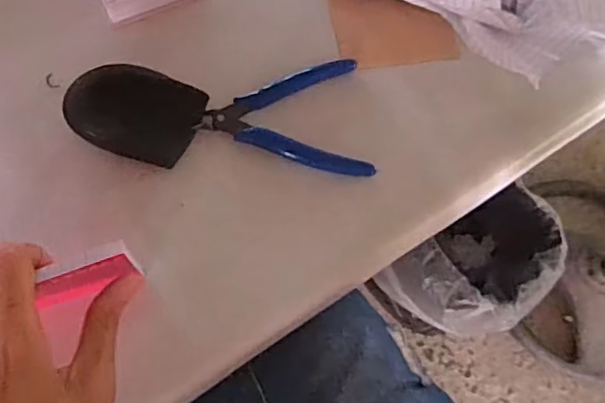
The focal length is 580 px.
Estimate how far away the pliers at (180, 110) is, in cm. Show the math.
Edge pixels: (75, 78), (343, 76)
True size across the view ≈ 18.2 cm
Apparent size = sqrt((343 - 75)^2 + (78 - 76)^2) = 268 px
Depth = focal length * true size / apparent size = 580 * 18.2 / 268 = 39.4 cm
